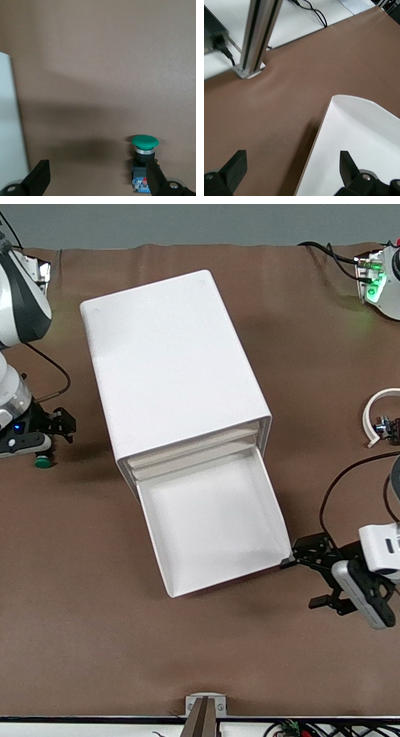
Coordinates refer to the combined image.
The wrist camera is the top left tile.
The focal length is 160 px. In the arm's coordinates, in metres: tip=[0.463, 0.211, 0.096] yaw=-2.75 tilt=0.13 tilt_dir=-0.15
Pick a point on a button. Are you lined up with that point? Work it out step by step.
Button: pixel (144, 146)
Going straight down, the gripper lands at: (108, 137)
Gap right in the picture ~ 0.054 m
Gap up in the picture ~ -0.004 m
Picture right, in the arm's axes = (cos(yaw), sin(yaw)) = (cos(-2.75), sin(-2.75)) = (-0.924, -0.382)
Picture up, in the arm's axes = (-sin(yaw), cos(yaw)) = (0.382, -0.924)
Move = gap right * picture right + gap up * picture up = 0.054 * (-0.924, -0.382) + (-0.004) * (0.382, -0.924) = (-0.051, -0.017) m
Target = tip + move = (0.463, 0.211) + (-0.051, -0.017) = (0.412, 0.194) m
Length of the move = sqrt((-0.051)**2 + (-0.017)**2) = 0.054 m
Lined up (within 0.02 m)? 0.054 >= 0.02, so no
